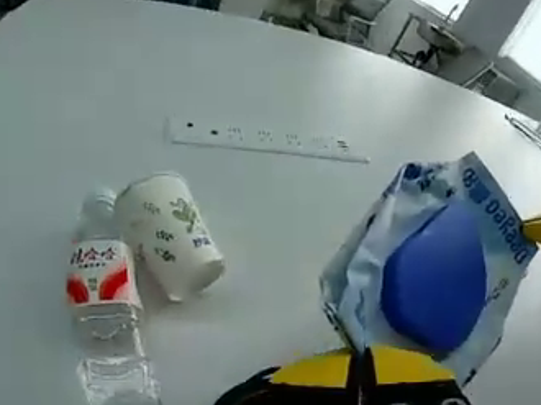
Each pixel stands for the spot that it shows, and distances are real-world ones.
(1) If I drew a straight line from pixel column 263, row 277 to pixel column 466, row 43, how long would it be?
Solution: 307.3cm.
(2) Roughly how much farther back than pixel column 263, row 277 is pixel column 351, row 82?
Solution: 42.5cm.
(3) Of pixel column 307, row 273 and pixel column 235, row 87, is the latter farther from the camera?
Solution: Yes.
(4) Find how much deeper pixel column 466, row 43 is than pixel column 477, row 217 in this image.
Solution: 222.5cm.
(5) distance from camera to pixel column 189, row 369?
Solution: 22.6cm.
